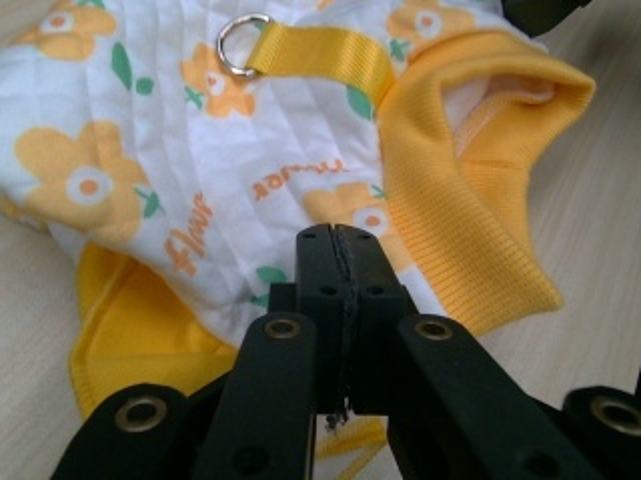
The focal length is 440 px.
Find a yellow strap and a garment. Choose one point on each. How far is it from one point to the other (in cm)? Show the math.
Yellow strap: at (327, 53), depth ~ 11.9 cm
Garment: at (173, 163), depth ~ 9.9 cm
Offset across the image ~ 5.0 cm
Depth offset = 11.9 - 9.9 = 2.0 cm
Distance = sqrt(offset across the image**2 + depth offset**2) = sqrt(5.0**2 + 2.0**2) = 5.4 cm
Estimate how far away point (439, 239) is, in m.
0.10
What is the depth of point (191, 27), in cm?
12.4
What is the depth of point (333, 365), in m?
0.08
